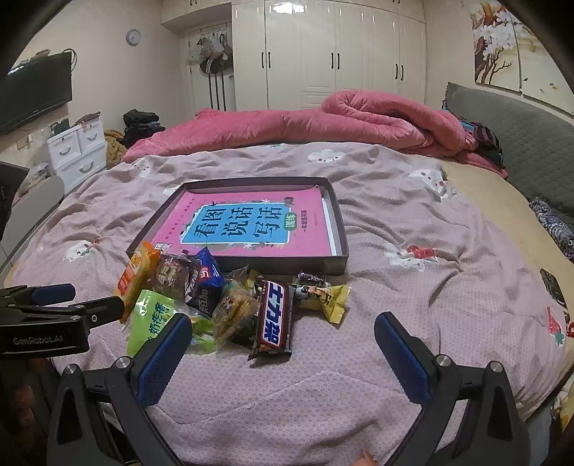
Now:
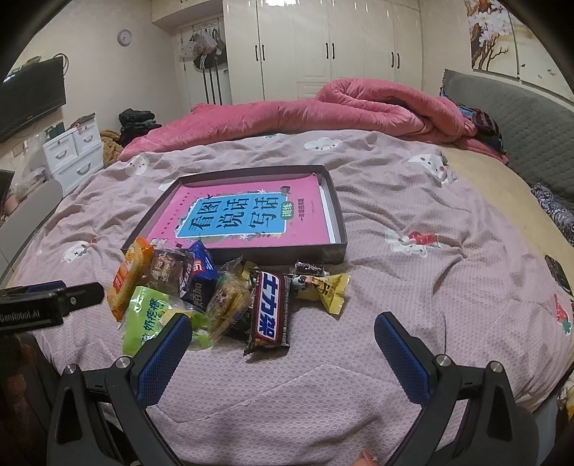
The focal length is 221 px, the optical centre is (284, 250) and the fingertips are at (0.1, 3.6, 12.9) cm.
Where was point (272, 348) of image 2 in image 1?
[275, 354]
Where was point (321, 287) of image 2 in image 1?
[323, 297]
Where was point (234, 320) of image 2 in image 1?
[240, 326]
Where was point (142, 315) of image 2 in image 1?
[147, 318]
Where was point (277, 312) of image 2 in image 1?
[281, 319]
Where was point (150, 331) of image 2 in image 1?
[155, 334]
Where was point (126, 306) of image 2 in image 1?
[131, 309]
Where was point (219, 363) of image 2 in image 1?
[223, 367]
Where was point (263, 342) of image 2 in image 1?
[267, 348]
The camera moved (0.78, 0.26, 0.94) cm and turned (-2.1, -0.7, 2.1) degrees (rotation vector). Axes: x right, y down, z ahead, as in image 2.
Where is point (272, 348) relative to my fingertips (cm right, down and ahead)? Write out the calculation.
Same point in image 1: (275, 354)
Lens distortion: small
Without the rotation = (275, 354) rotated by (2.1, 0.7, -2.1) degrees = (281, 344)
Disparity in x = 281 − 272 = 9 px, too small to triangulate
Estimated depth ≈ 18.0 cm
Right of the camera ≈ -1.0 cm
Down from the camera ≈ 8.6 cm
From the fingertips = (right, down, depth) − fingertips = (-1.0, 8.6, 18.0) − (0.1, 3.6, 12.9) = (-1.1, 5.0, 5.1) cm
Between the fingers? no
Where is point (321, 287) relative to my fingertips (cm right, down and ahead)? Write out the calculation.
Same point in image 1: (323, 297)
Lens distortion: small
Without the rotation = (323, 297) rotated by (2.1, 0.7, -2.1) degrees = (327, 287)
Disparity in x = 327 − 321 = 6 px, too small to triangulate
Estimated depth ≈ 20.1 cm
Right of the camera = (x − centre x) × depth / focal length = (321 − 284) × 20.1 / 221 = 3.4 cm
Down from the camera = (y − centre y) × depth / focal length = (287 − 250) × 20.1 / 221 = 3.4 cm
From the fingertips = (right, down, depth) − fingertips = (3.4, 3.4, 20.1) − (0.1, 3.6, 12.9) = (3.3, -0.2, 7.2) cm
Between the fingers? no
